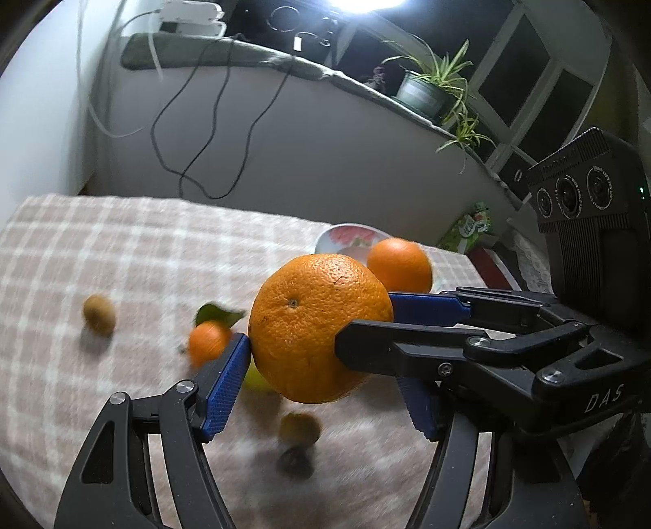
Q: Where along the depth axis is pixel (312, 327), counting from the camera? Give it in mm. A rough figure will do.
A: 95
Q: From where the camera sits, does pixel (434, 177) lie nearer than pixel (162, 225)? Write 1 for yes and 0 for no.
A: 0
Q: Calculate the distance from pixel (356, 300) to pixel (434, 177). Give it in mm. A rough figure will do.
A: 731
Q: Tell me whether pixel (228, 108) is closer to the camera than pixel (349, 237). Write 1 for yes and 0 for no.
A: 0
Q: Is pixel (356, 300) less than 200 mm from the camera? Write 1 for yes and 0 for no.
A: 1
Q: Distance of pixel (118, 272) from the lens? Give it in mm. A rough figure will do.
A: 162
